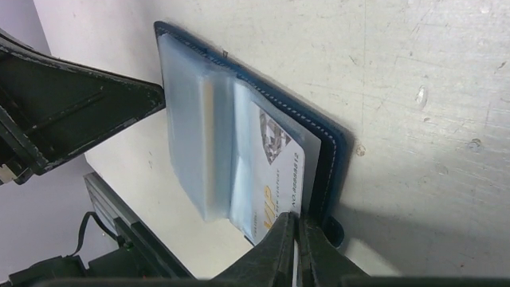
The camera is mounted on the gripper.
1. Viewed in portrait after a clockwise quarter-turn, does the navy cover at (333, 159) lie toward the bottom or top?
bottom
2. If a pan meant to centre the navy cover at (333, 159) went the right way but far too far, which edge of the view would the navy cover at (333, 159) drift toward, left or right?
left
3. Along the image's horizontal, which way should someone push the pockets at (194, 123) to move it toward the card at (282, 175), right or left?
right
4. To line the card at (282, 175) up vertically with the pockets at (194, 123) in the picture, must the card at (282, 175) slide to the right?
no
